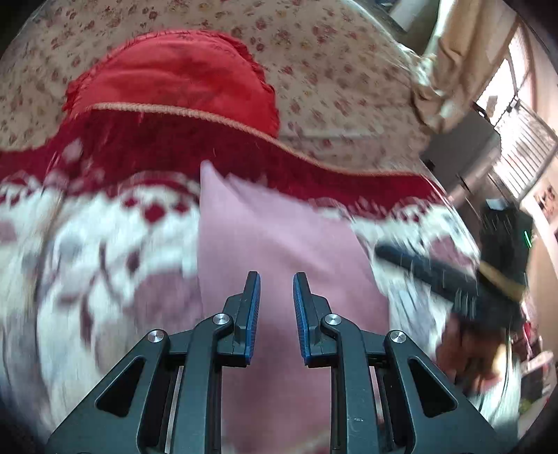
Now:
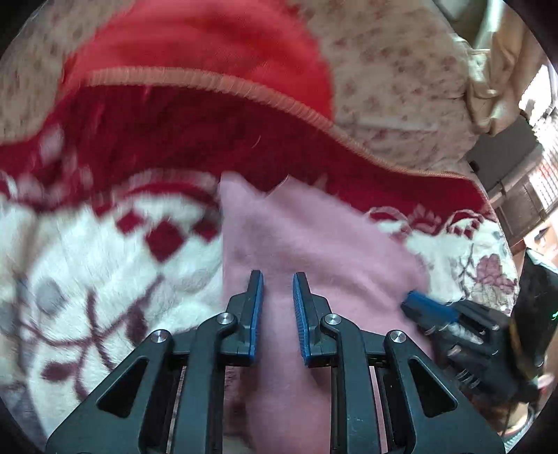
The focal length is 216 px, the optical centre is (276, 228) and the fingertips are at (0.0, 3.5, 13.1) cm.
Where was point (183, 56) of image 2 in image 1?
[164, 92]
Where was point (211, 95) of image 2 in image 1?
[185, 119]
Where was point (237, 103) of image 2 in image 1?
[202, 123]
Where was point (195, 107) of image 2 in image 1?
[174, 127]
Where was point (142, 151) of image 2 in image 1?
[138, 159]
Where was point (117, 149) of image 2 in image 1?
[121, 157]
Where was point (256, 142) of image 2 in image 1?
[214, 151]
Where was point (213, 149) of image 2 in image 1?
[186, 156]
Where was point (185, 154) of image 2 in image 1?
[167, 160]
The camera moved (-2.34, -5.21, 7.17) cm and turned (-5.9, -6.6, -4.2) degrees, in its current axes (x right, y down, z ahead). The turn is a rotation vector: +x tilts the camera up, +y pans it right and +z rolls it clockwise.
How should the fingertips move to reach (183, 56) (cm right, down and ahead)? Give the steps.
Match in image 1: (164, 92)
Lens distortion: too large to triangulate
Depth ≈ 14.2 cm
Right of the camera ≈ -8.9 cm
Down from the camera ≈ -16.4 cm
Offset = (right, down, depth) - fingertips = (-8.9, -16.4, 14.2) - (0.0, 3.5, 13.1) = (-8.9, -19.9, 1.1) cm
Would the fingertips close on that exact spot? no
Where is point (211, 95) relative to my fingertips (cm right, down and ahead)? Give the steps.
Match in image 1: (185, 119)
Lens distortion: too large to triangulate
Depth ≈ 15.0 cm
Right of the camera ≈ -5.5 cm
Down from the camera ≈ -11.1 cm
Offset = (right, down, depth) - fingertips = (-5.5, -11.1, 15.0) - (0.0, 3.5, 13.1) = (-5.5, -14.6, 1.9) cm
Would the fingertips close on that exact spot? no
